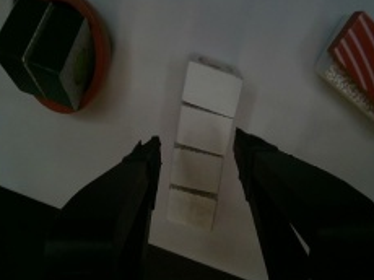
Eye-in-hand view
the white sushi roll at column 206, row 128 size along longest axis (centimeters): 3.5
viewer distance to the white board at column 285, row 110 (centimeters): 20.3
